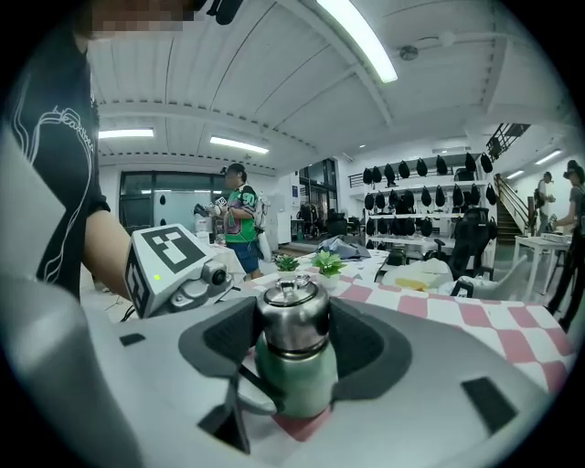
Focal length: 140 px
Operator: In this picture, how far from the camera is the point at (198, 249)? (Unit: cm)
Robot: 14
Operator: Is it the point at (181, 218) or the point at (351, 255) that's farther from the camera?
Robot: point at (181, 218)
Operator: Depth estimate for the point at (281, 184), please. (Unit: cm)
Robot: 496
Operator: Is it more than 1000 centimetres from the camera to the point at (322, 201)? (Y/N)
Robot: N
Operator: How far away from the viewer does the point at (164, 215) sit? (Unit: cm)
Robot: 292
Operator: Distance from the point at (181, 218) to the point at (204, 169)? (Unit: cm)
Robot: 154
